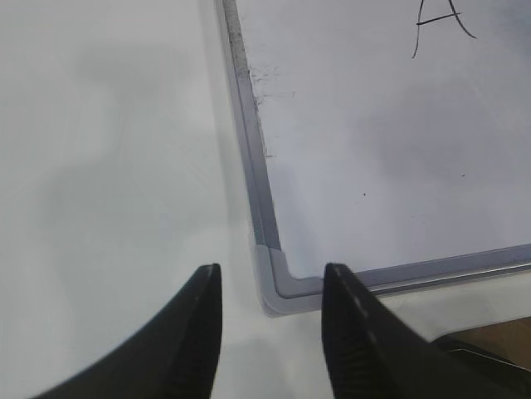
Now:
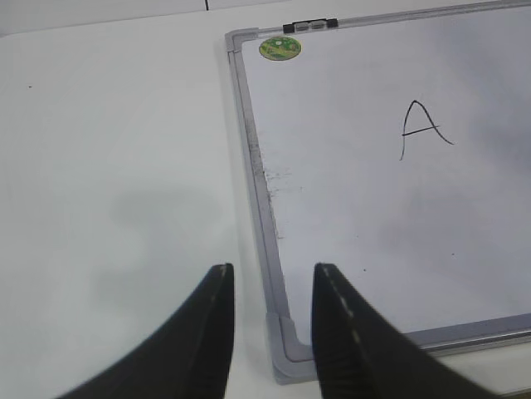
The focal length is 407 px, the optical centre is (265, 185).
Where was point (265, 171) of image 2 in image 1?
[250, 70]
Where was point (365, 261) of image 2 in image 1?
[365, 184]
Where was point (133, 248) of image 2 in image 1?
[95, 168]
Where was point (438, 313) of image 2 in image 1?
[442, 242]
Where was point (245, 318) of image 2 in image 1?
[230, 250]
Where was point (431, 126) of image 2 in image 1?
[452, 13]
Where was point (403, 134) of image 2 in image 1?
[418, 23]
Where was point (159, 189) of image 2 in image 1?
[120, 91]
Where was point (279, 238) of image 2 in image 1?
[267, 156]
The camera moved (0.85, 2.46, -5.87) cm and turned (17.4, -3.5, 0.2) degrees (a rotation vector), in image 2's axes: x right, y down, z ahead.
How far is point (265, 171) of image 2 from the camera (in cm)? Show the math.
Match in image 1: (250, 70)
Lens distortion: small
With the camera's turn undone = (250, 70) rotated by (-17.4, 3.5, -0.2) degrees = (275, 197)
Disparity in y = 197 - 171 = 26 px
Pixels from centre = 197 - 185 = 12 px
Depth = (focal length · move down - pixels from centre · move ahead) / disparity = (407 · 2.46 - 12 · (-5.87)) / 26 = (1001.22 - (-70.44)) / 26 = 1071.66 / 26 = 41.2 cm
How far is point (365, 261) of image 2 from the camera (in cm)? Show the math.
Match in image 1: (365, 184)
Lens distortion: small
With the camera's turn undone = (365, 184) rotated by (-17.4, 3.5, -0.2) degrees = (398, 312)
Disparity in y = 312 - 261 = 51 px
Pixels from centre = 312 - 185 = 127 px
Depth = (focal length · move down - pixels from centre · move ahead) / disparity = (407 · 2.46 - 127 · (-5.87)) / 51 = (1001.22 - (-745.49)) / 51 = 1746.71 / 51 = 34.2 cm
